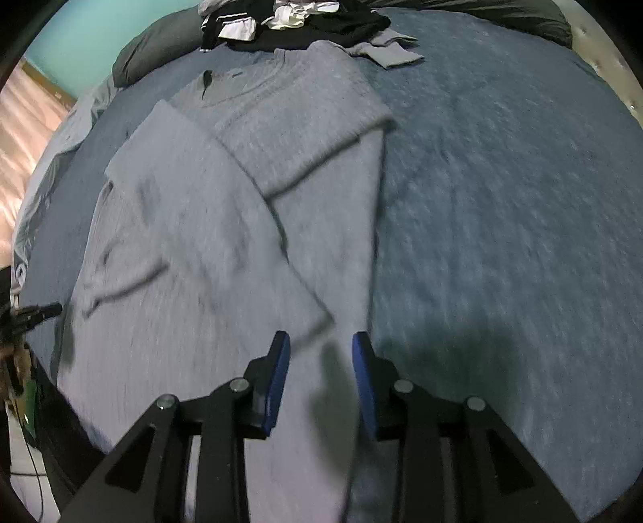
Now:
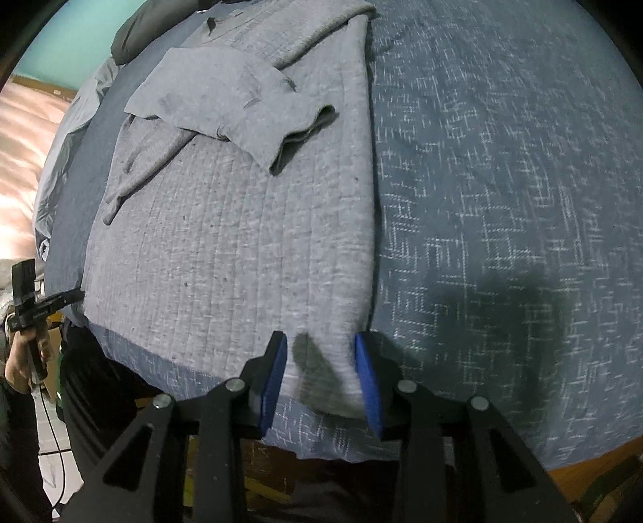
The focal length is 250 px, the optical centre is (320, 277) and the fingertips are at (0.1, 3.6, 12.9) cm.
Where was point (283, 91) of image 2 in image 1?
[273, 260]
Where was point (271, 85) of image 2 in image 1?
[260, 242]
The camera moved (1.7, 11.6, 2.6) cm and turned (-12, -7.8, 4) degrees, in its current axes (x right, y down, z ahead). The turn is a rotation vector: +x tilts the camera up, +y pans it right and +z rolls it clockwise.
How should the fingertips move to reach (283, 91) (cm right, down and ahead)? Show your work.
Match in image 1: (273, 260)
Lens distortion: too large to triangulate
Estimated depth ≈ 18.4 cm
Right of the camera ≈ -3.5 cm
Down from the camera ≈ -17.5 cm
From the fingertips = (right, down, depth) - fingertips = (-3.5, -17.5, 18.4) - (0.1, 3.6, 12.9) = (-3.6, -21.1, 5.5) cm
Is that point where the fingertips would close? no
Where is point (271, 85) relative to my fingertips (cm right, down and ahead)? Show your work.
Match in image 1: (260, 242)
Lens distortion: too large to triangulate
Estimated depth ≈ 19.3 cm
Right of the camera ≈ -4.9 cm
Down from the camera ≈ -19.4 cm
From the fingertips = (right, down, depth) - fingertips = (-4.9, -19.4, 19.3) - (0.1, 3.6, 12.9) = (-5.0, -23.0, 6.4) cm
Is that point where the fingertips would close? no
